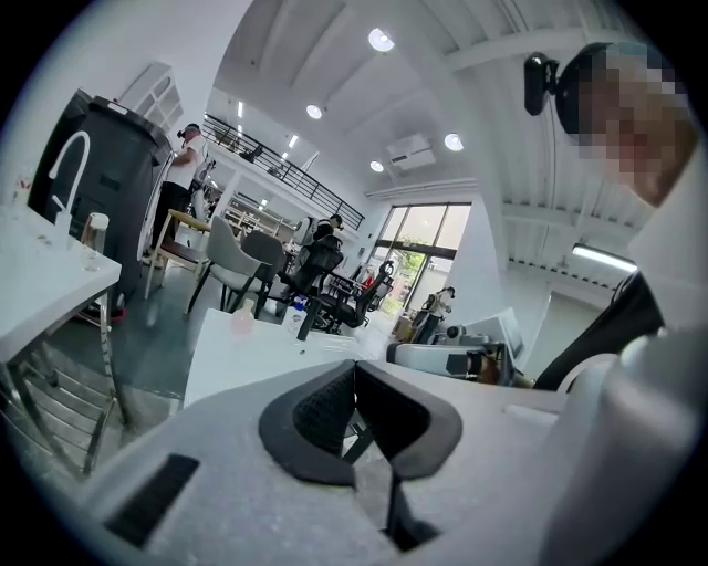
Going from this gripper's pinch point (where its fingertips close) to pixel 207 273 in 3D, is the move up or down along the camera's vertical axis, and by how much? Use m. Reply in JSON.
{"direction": "up", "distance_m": 0.091}

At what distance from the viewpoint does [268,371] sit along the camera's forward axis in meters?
0.386

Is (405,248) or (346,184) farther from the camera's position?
(346,184)

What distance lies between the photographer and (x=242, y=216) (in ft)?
18.359

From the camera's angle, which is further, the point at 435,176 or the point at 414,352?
the point at 435,176

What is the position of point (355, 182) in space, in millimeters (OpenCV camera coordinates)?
(88, -4234, 6774)

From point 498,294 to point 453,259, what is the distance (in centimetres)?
165.0

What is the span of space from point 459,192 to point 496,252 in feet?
9.874

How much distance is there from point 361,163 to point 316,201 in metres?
2.467

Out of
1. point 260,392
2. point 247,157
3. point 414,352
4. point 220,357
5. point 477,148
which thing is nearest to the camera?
point 260,392

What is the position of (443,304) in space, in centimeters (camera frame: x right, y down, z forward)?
(177.4, 51.8, 305.9)

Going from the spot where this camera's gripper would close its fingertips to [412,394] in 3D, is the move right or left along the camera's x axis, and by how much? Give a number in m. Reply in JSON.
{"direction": "right", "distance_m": 0.018}

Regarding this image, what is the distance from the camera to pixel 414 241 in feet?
18.045

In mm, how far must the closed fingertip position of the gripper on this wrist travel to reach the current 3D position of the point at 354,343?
783

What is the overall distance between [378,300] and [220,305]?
8.937 feet

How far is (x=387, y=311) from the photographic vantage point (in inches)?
209.51

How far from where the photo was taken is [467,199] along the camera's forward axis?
4.257 metres

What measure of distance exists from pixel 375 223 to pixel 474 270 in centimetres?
446.1

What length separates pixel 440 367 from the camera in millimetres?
138

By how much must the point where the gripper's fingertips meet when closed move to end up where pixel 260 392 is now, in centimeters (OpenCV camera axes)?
(-5.1, -0.1, -4.8)

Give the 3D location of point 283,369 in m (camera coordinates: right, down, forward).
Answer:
(-0.204, 0.268, 0.431)

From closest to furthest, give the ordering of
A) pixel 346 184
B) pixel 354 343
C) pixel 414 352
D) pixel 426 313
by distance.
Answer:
pixel 414 352, pixel 354 343, pixel 426 313, pixel 346 184

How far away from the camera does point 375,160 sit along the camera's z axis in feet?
18.004

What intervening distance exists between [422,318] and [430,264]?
2.390m

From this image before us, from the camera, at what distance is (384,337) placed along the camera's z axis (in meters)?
3.424

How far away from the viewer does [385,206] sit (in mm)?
6843

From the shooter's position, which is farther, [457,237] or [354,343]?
[457,237]
